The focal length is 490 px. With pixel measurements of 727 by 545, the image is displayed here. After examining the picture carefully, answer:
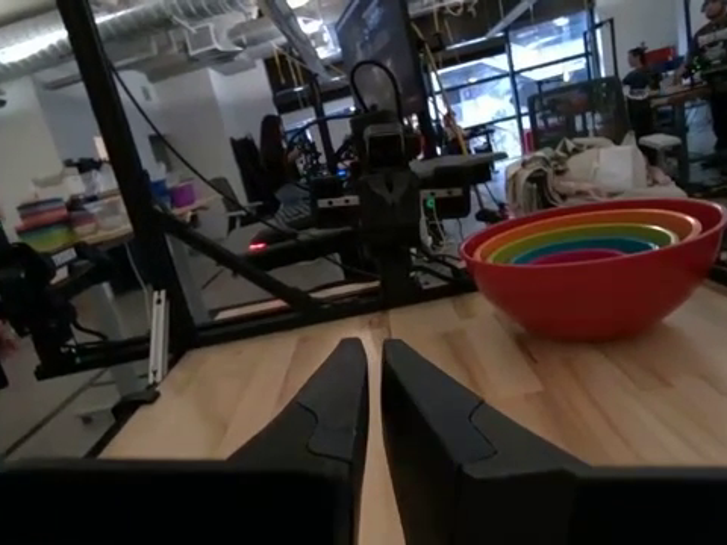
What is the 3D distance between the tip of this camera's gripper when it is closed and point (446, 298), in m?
0.642

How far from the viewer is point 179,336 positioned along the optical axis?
29.63 inches

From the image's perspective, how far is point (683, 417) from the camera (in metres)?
0.384

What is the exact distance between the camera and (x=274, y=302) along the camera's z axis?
0.841m

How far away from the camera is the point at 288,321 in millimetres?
764

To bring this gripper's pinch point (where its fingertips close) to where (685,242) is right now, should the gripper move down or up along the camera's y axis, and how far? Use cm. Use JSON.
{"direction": "up", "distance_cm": 4.4}

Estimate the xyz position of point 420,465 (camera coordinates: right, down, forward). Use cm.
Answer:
(0.9, 3.1, 7.9)

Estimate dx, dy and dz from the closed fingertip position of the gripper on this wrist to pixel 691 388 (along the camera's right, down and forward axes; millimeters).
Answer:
(261, 74, 305)

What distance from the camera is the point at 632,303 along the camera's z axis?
470 millimetres

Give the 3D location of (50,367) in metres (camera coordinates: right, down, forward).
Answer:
(-0.520, 0.158, 0.773)

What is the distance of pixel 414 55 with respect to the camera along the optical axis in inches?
43.79

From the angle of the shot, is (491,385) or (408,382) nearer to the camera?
(408,382)

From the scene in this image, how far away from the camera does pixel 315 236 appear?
1.164m

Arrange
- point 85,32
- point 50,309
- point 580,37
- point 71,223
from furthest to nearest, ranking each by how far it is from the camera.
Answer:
point 580,37, point 71,223, point 50,309, point 85,32

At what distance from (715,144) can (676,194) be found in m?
2.340

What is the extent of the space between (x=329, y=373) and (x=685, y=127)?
15.183 ft

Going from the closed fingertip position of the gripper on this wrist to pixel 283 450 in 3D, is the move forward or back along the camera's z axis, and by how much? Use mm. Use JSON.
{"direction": "back", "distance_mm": 50}

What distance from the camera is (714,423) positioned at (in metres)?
0.371

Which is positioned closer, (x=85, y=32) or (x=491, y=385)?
(x=491, y=385)

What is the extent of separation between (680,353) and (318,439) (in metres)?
0.501

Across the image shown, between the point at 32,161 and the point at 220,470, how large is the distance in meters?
4.746

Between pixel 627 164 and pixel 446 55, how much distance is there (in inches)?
122.00

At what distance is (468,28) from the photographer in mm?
4763

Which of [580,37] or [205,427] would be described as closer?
[205,427]

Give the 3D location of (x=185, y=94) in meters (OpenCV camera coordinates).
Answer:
(-1.780, -1.773, 4.775)

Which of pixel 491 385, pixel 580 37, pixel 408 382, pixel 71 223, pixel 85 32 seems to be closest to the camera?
pixel 408 382

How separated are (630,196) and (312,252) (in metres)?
1.605
